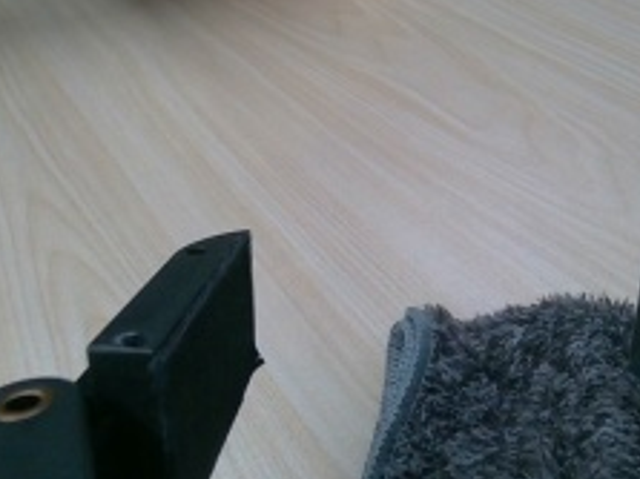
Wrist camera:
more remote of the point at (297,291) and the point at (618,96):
point at (618,96)
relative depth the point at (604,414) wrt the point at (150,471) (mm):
56
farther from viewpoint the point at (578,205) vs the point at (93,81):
point at (93,81)
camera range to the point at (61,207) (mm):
267
